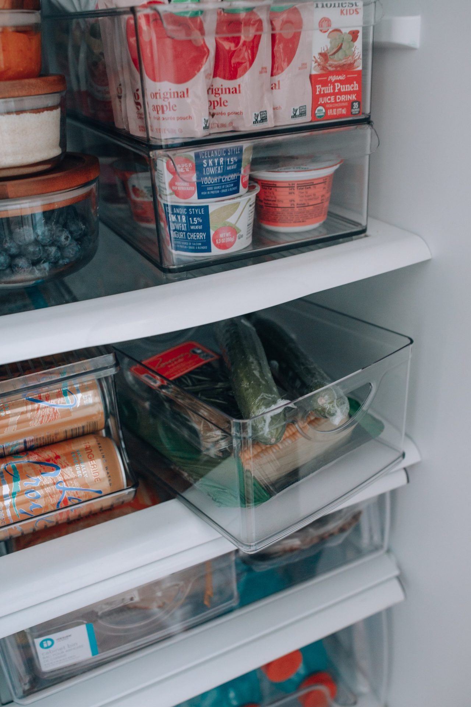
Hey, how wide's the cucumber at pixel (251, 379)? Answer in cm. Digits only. 4.2
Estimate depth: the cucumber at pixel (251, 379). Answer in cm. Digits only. 88.0
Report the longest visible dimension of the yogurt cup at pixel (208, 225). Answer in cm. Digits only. 9.0
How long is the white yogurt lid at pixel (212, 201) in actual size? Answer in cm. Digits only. 9.6
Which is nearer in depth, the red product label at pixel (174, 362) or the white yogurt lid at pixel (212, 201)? white yogurt lid
